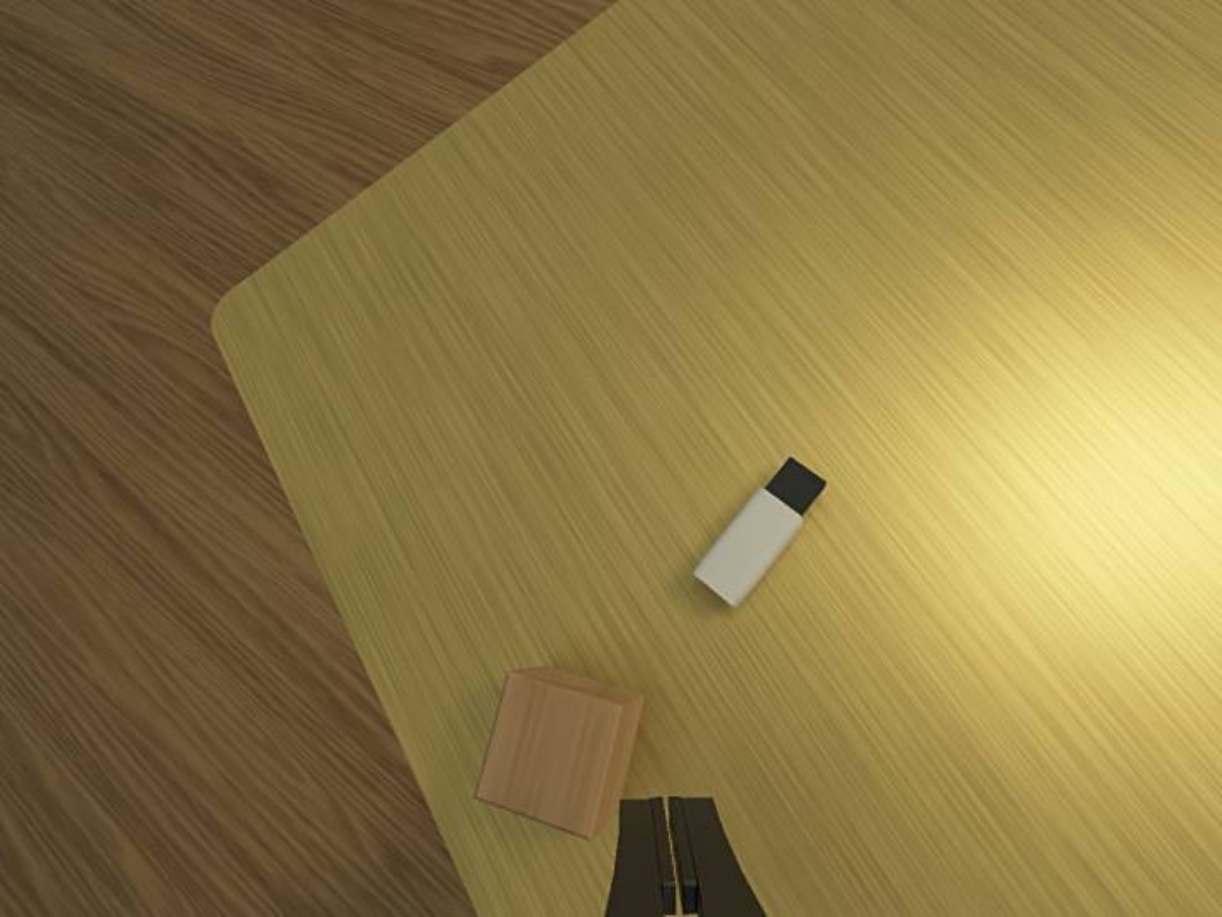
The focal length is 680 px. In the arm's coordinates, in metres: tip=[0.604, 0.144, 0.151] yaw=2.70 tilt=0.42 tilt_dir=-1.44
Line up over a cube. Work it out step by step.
Cube: at (560, 749)
Where the gripper would land: (715, 732)
Gap right in the picture ≈ -0.041 m
Gap up in the picture ≈ 0.000 m
Picture right, in the arm's axes = (cos(yaw), sin(yaw)) = (cos(2.70), sin(2.70)) = (-0.904, 0.427)
Picture up, in the arm's axes = (-sin(yaw), cos(yaw)) = (-0.427, -0.904)
Move = gap right × picture right + gap up × picture up = -0.041 × (-0.904, 0.427) + 0.000 × (-0.427, -0.904) = (0.037, -0.018) m
Goal = tip + move = (0.604, 0.144) + (0.037, -0.018) = (0.641, 0.126) m
Distance to move = √(0.037² + (-0.018)²) = 0.041 m
Lined up already (within 0.02 m)? 0.041 ≥ 0.02, so no
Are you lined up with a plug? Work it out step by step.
Plug: at (759, 532)
Where the gripper would land: (715, 732)
Gap right in the picture ≈ 0.020 m
Gap up in the picture ≈ 0.064 m
Picture right, in the arm's axes = (cos(yaw), sin(yaw)) = (cos(2.70), sin(2.70)) = (-0.904, 0.427)
Picture up, in the arm's axes = (-sin(yaw), cos(yaw)) = (-0.427, -0.904)
Move = gap right × picture right + gap up × picture up = 0.020 × (-0.904, 0.427) + 0.064 × (-0.427, -0.904) = (-0.045, -0.049) m
Goal = tip + move = (0.604, 0.144) + (-0.045, -0.049) = (0.559, 0.095) m
Distance to move = √((-0.045)² + (-0.049)²) = 0.067 m
Lined up (within 0.02 m)? 0.067 ≥ 0.02, so no
